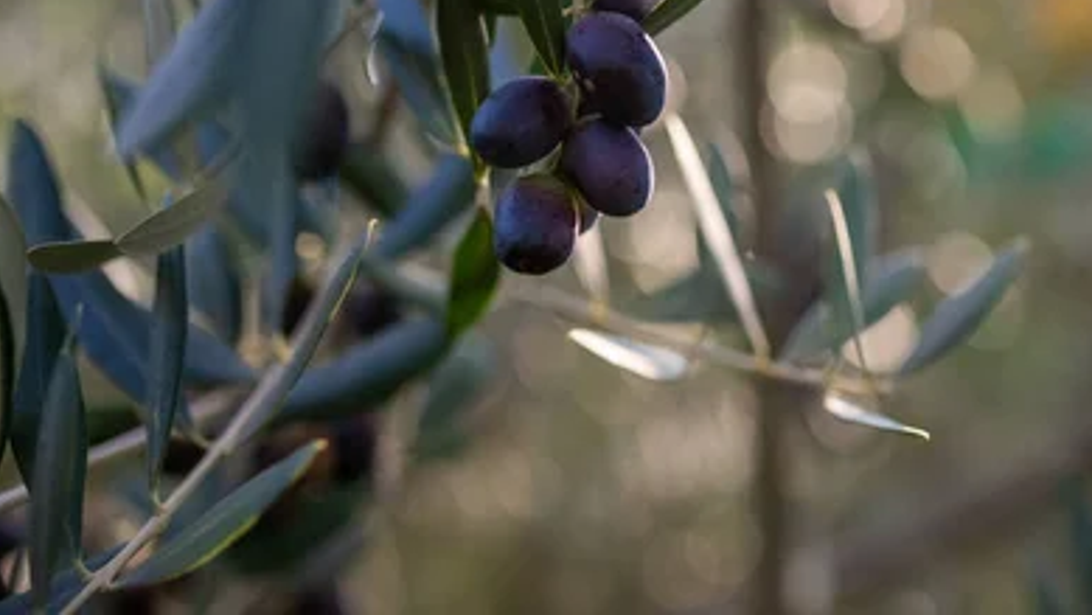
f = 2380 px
<question>Length of the purple olive near x=618, y=68 (longest side)? A rough figure will do.</question>
<answer>2 cm</answer>
<question>Quick one: depth of the narrow green leaf near x=4, y=315?
a: 40 cm
b: 67 cm
c: 112 cm</question>
<answer>a</answer>
<question>camera to the purple olive near x=618, y=68 distance pls
a: 9 cm
b: 18 cm
c: 75 cm
d: 37 cm</question>
<answer>d</answer>
<question>Which would the camera see as farther away: the dark green leaf near x=282, y=60 or the cluster of dark olives near x=579, y=124?
a: the cluster of dark olives
b: the dark green leaf</question>
<answer>a</answer>
